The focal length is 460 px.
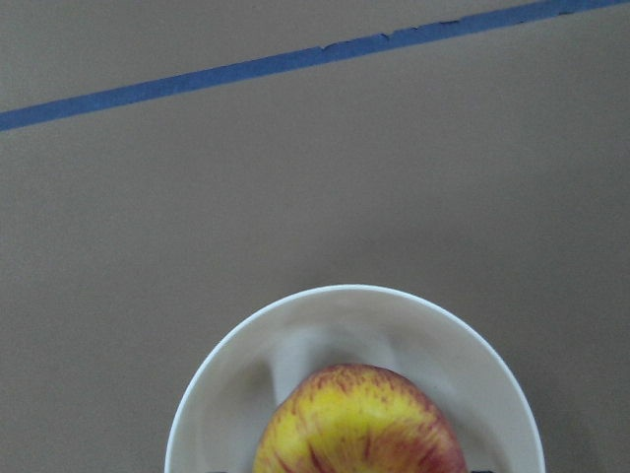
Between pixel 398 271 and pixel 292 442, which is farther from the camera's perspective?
pixel 398 271

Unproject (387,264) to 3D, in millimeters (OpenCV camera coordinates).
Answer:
(32, 12, 205)

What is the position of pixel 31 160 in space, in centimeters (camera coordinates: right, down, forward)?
(-13.7, -3.8, 22.1)

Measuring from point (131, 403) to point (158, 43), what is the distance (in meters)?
0.17

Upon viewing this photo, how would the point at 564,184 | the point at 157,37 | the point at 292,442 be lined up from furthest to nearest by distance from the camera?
1. the point at 157,37
2. the point at 564,184
3. the point at 292,442

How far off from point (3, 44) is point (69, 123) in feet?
0.20

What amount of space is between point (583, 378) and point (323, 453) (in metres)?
0.13

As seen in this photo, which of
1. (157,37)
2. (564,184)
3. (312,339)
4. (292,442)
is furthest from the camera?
(157,37)

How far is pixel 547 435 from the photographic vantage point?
0.622ft

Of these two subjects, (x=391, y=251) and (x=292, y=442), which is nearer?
(x=292, y=442)

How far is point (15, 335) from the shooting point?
0.20 meters

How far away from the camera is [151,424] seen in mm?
196

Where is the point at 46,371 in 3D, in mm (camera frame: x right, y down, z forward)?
(-119, 59, 202)

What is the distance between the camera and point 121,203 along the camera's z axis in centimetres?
21.5

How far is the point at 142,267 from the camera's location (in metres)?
0.21

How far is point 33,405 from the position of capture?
0.655 ft

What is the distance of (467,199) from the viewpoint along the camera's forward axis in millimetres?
210

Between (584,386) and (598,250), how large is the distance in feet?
0.20

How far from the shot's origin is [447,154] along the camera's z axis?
8.42 inches

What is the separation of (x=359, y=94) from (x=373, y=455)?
0.522 ft

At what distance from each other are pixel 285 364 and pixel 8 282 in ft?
0.44

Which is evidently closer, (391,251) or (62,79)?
(391,251)

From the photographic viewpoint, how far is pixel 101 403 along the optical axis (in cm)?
19.9
